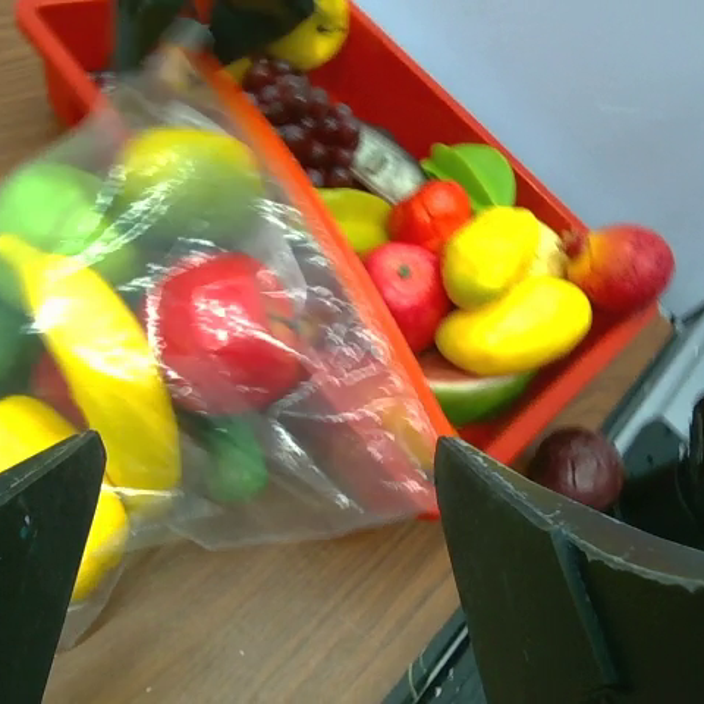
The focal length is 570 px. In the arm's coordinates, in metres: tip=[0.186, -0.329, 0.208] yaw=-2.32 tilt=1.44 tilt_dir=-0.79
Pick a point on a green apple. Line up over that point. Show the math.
Green apple: pixel (46, 206)
Where the gripper would land: (183, 597)
Gap right in the image ≈ -0.089 m
Gap up in the image ≈ 0.132 m
Image right, in the arm's axes = (cos(yaw), sin(yaw)) = (cos(-2.32), sin(-2.32)) = (-0.681, -0.732)
Image up, in the arm's axes = (-sin(yaw), cos(yaw)) = (0.732, -0.681)
Move = gap right × image right + gap up × image up = -0.089 × (-0.681, -0.732) + 0.132 × (0.732, -0.681) = (0.157, -0.025) m
Goal = tip + move = (0.186, -0.329) + (0.157, -0.025) = (0.343, -0.354) m
Length of the move = √(0.157² + (-0.025)²) = 0.159 m
Lined up to begin with (within 0.02 m)? 0.159 ≥ 0.02, so no
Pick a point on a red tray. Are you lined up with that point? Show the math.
Red tray: pixel (69, 33)
Where the gripper would land: (183, 597)
Gap right in the image ≈ -0.130 m
Gap up in the image ≈ 0.365 m
Image right, in the arm's axes = (cos(yaw), sin(yaw)) = (cos(-2.32), sin(-2.32)) = (-0.681, -0.732)
Image up, in the arm's axes = (-sin(yaw), cos(yaw)) = (0.732, -0.681)
Move = gap right × image right + gap up × image up = -0.130 × (-0.681, -0.732) + 0.365 × (0.732, -0.681) = (0.356, -0.153) m
Goal = tip + move = (0.186, -0.329) + (0.356, -0.153) = (0.542, -0.482) m
Length of the move = √(0.356² + (-0.153)²) = 0.387 m
Lined up (within 0.02 m)? 0.387 ≥ 0.02, so no
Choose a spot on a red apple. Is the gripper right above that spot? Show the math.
Red apple: pixel (404, 270)
Where the gripper would land: (183, 597)
Gap right in the image ≈ 0.114 m
Gap up in the image ≈ 0.190 m
Image right, in the arm's axes = (cos(yaw), sin(yaw)) = (cos(-2.32), sin(-2.32)) = (-0.681, -0.732)
Image up, in the arm's axes = (-sin(yaw), cos(yaw)) = (0.732, -0.681)
Move = gap right × image right + gap up × image up = 0.114 × (-0.681, -0.732) + 0.190 × (0.732, -0.681) = (0.061, -0.213) m
Goal = tip + move = (0.186, -0.329) + (0.061, -0.213) = (0.247, -0.542) m
Length of the move = √(0.061² + (-0.213)²) = 0.222 m
Lined up (within 0.02 m)? 0.222 ≥ 0.02, so no
